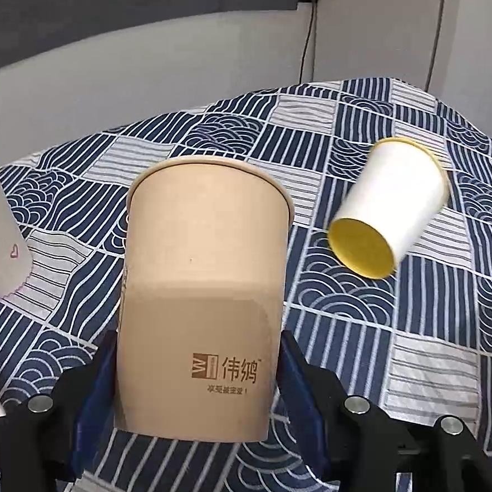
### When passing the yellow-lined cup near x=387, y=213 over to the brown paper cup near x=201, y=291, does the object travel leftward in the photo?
yes

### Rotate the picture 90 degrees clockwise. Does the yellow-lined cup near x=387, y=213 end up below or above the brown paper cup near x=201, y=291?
below

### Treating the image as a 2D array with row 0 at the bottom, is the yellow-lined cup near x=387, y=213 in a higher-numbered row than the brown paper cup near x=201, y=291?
yes

